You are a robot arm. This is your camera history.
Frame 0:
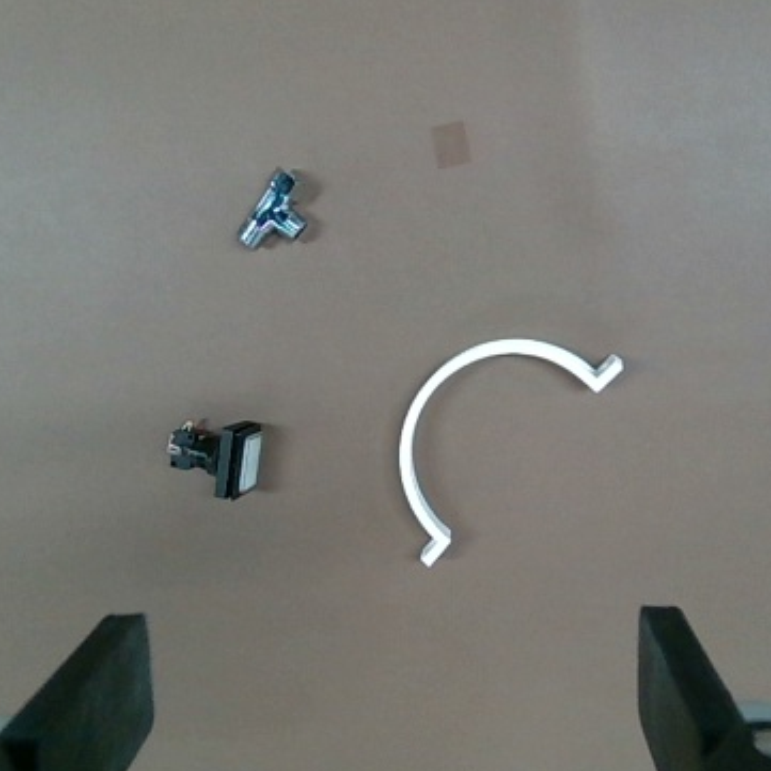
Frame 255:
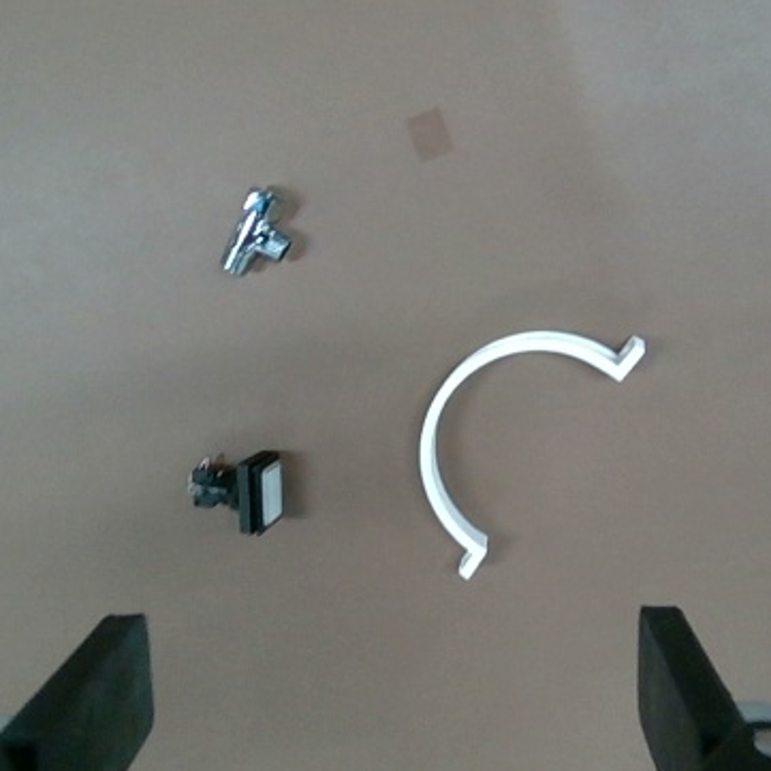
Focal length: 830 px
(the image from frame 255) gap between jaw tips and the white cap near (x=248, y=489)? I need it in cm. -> 41.0 centimetres
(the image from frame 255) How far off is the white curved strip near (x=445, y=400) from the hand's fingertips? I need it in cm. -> 38.5 centimetres
